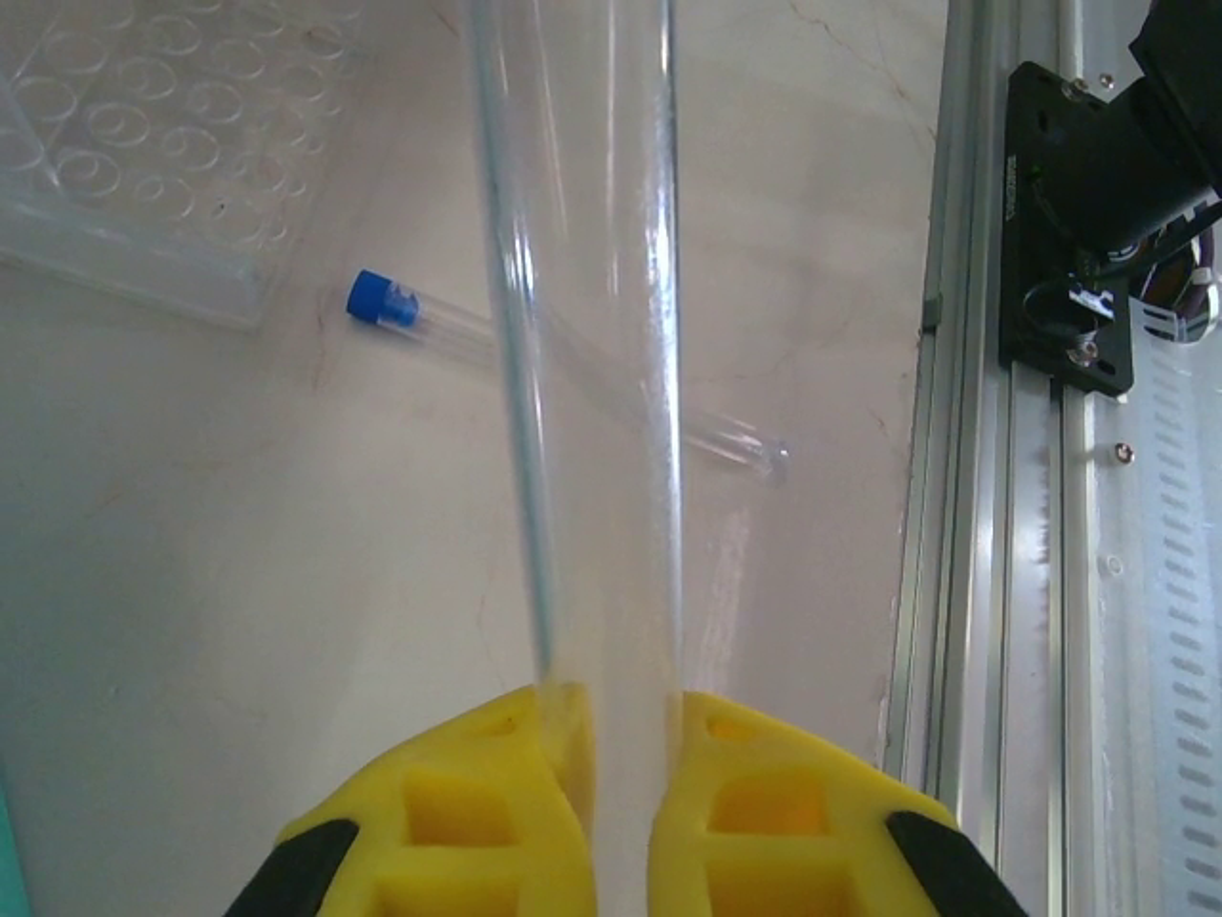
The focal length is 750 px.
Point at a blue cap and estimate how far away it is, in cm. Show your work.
Pixel: (379, 300)
Opposite edges: (350, 291), (417, 313)
Span in pixels = √((417 − 350)² + (313 − 291)²) = 71 px
True span ≈ 2.2 cm
Depth = focal length × true span / span in pixels = 750 × 2.2 / 71 = 23.2 cm
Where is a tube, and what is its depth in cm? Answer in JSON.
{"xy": [575, 134], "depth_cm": 26.8}
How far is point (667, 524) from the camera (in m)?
0.25
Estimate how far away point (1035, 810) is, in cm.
26.6
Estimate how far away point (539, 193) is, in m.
0.26
